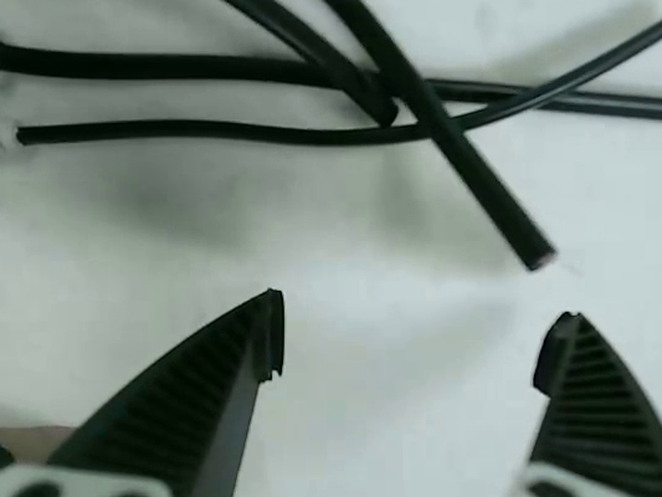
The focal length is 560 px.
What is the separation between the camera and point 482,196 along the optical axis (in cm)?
9.5

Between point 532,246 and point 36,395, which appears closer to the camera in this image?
point 532,246

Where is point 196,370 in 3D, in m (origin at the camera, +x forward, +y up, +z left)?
(0.102, -0.022, 0.025)

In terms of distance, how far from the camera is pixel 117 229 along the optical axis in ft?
0.449

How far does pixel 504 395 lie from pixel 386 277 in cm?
4.9

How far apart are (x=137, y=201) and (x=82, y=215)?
1.5 centimetres

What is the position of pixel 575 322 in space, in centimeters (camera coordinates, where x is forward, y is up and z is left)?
(11.5, -1.5, -5.0)

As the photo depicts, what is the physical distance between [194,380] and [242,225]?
0.044 metres

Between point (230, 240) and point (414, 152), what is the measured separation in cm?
4.9

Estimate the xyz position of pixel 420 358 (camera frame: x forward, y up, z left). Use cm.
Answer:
(14.9, -2.9, -2.4)

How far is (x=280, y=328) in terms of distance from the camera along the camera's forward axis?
0.126 meters

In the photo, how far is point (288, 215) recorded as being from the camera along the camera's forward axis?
13.0cm

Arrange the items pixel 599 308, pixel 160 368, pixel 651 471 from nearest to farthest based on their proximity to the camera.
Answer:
pixel 651 471, pixel 160 368, pixel 599 308

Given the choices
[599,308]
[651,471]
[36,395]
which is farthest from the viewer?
[36,395]

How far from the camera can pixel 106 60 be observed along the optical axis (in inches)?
4.35

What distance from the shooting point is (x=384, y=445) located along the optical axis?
168mm

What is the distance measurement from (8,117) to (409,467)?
0.143 m

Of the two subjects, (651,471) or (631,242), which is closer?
(651,471)

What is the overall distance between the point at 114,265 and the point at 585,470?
114 millimetres

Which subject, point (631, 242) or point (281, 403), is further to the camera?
point (281, 403)

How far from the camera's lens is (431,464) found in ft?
0.557

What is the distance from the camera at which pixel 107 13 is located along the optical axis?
0.110m

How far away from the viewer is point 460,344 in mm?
145
